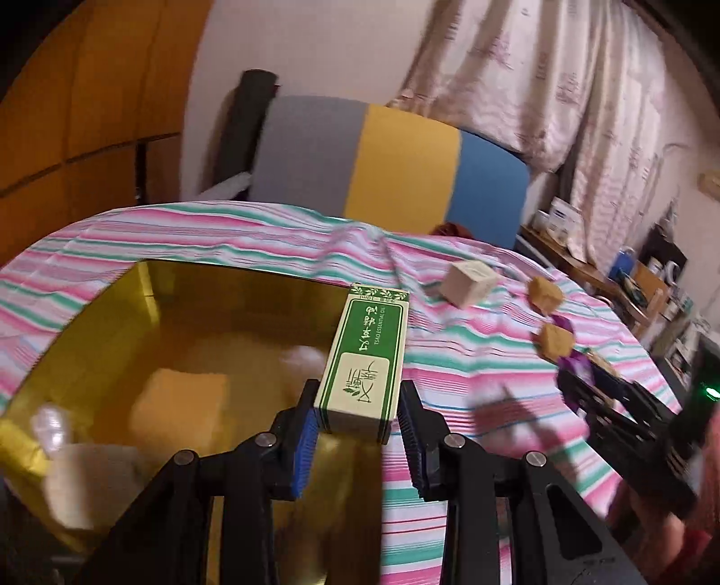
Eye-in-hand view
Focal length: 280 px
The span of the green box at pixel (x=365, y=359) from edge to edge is 0.03 meters.
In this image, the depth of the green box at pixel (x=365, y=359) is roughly 0.11 meters.
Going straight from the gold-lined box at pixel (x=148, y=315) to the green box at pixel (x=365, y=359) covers 0.27 meters.
